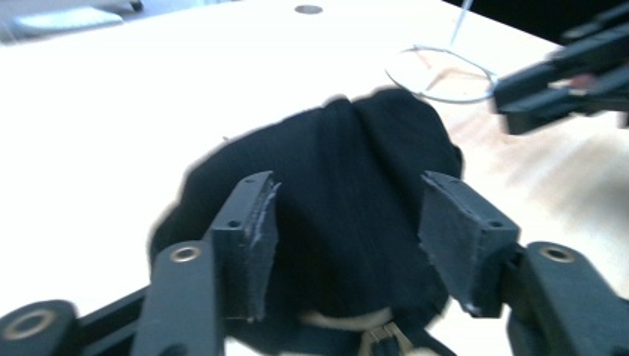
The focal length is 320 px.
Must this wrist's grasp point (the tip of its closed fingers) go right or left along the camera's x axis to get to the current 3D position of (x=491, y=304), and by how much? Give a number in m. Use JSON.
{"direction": "right", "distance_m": 0.031}

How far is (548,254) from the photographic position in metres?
0.063

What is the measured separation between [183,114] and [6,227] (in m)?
0.160

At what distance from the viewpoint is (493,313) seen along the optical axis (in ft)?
0.244

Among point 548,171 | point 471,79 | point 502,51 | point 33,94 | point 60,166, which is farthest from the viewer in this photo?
point 502,51

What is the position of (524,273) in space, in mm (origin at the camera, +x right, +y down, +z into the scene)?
(41, 19, 63)

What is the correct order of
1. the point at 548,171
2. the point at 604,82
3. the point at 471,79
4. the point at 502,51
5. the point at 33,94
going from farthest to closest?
the point at 502,51, the point at 471,79, the point at 33,94, the point at 548,171, the point at 604,82

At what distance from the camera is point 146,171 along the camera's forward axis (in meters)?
0.265

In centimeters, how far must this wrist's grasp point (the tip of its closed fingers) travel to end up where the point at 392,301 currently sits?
6.9

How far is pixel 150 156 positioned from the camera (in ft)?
0.907

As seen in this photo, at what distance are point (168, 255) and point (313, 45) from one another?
0.424m

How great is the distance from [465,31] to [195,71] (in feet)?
1.338

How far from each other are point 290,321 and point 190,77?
0.303 m

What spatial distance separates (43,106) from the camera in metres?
0.316

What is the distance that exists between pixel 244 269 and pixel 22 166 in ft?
0.965

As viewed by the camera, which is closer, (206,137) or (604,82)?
(604,82)

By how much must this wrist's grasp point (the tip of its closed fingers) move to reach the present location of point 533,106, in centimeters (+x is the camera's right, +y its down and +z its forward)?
(12.9, -5.3, 8.9)

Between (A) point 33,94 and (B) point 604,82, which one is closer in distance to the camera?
(B) point 604,82

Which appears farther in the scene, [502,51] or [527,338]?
[502,51]

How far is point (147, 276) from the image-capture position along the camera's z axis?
204 millimetres

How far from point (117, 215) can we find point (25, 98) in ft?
0.672

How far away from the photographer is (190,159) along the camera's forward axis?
276 millimetres

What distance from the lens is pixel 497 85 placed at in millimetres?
226

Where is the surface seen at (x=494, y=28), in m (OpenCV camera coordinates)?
(0.290, -0.241, 0.515)

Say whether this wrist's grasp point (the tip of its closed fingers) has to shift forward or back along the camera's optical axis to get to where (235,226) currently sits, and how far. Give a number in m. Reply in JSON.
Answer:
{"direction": "back", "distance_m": 0.041}

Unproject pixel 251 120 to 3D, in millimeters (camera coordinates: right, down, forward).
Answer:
(-62, -56, 317)

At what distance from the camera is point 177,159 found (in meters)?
0.275
